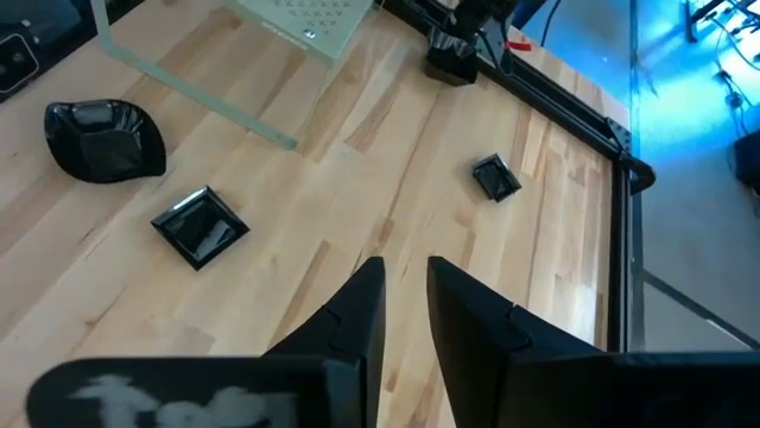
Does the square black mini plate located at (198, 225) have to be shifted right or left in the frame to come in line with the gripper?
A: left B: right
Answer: B
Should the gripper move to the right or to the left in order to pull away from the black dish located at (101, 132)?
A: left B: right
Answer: B
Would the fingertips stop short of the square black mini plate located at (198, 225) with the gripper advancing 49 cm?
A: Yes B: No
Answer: B
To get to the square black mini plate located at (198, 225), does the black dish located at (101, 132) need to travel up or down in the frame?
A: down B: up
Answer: A
